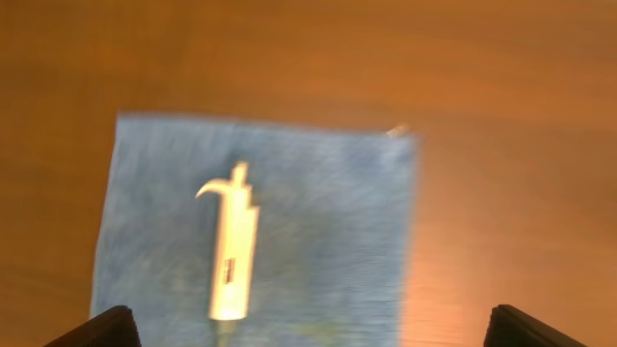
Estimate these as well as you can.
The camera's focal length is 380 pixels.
(1) depth from camera for pixel (399, 13)
Give it in cm.
Solution: About 40.5 centimeters from the camera.
(2) How far is pixel (67, 135) from where the picture was taken? Give it in cm.
Solution: Its depth is about 37.0 centimeters.
(3) How far is pixel (20, 287) from me, looking through this camera? Give it in cm.
Solution: Depth: 34.9 centimeters.
(4) How far into the scene is pixel (447, 73), counting from the camera? Give it in cm.
Solution: It's about 40.0 centimeters away.
(5) From this vantage point, how far off is pixel (322, 135)? Give it in cm.
Solution: Roughly 38.2 centimeters from the viewpoint.
(6) Could you estimate how far pixel (569, 66) is from the camera? Give it in cm.
Solution: The camera is 40.9 centimeters from pixel (569, 66).
